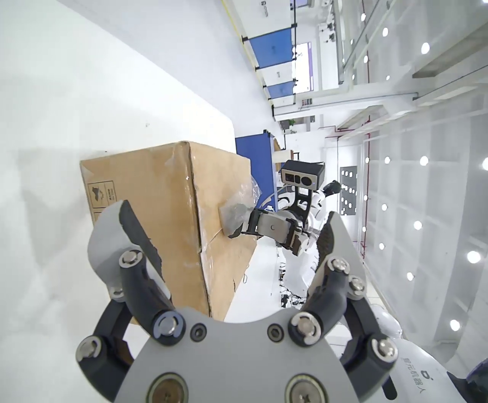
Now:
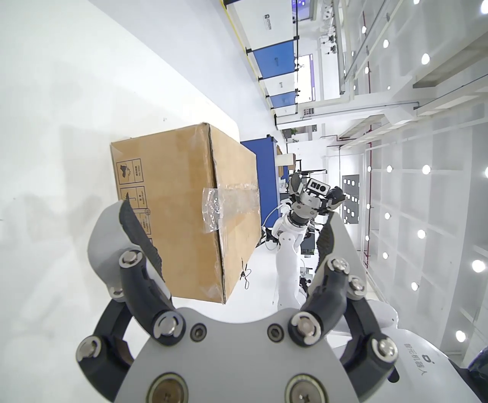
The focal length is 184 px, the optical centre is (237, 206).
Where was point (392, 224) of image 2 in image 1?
[389, 216]
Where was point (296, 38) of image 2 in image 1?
[294, 25]
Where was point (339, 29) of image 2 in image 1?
[338, 17]
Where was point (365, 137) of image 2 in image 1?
[364, 128]
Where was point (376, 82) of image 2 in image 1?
[375, 72]
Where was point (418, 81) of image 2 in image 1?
[417, 71]
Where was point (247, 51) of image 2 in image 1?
[243, 39]
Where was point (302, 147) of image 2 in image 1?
[300, 138]
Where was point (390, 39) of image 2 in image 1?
[390, 27]
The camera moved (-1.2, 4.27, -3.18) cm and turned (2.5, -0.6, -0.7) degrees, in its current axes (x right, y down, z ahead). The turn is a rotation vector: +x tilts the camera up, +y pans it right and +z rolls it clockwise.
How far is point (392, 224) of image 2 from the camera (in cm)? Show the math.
Match in image 1: (389, 216)
Lens distortion: too large to triangulate
Estimated depth ≈ 778.8 cm
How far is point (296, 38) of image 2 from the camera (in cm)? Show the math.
Match in image 1: (294, 25)
Lens distortion: too large to triangulate
Estimated depth ≈ 351.5 cm
